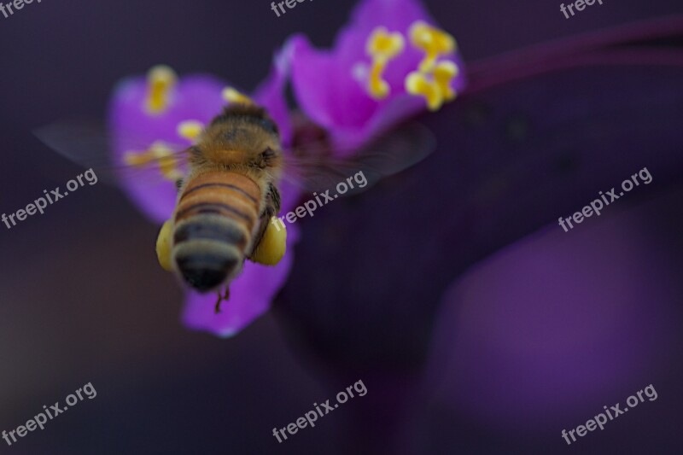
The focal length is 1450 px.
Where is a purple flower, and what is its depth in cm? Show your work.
Location: (155, 138)
Edge pixels: (158, 67), (248, 323)
Span in the image = √((248 - 158)² + (323 - 67)²) = 271 px
Real span ≈ 1.5 cm
Depth = focal length × real span / span in the image = 1450 × 1.5 / 271 = 8.0 cm
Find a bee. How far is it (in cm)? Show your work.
Location: (244, 189)
Edge pixels: (43, 141), (432, 148)
Span in the image = √((432 - 43)² + (148 - 141)²) = 389 px
Real span ≈ 1.8 cm
Depth = focal length × real span / span in the image = 1450 × 1.8 / 389 = 6.7 cm
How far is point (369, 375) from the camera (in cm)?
7.9
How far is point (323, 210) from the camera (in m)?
0.07
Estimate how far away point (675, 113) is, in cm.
7.3
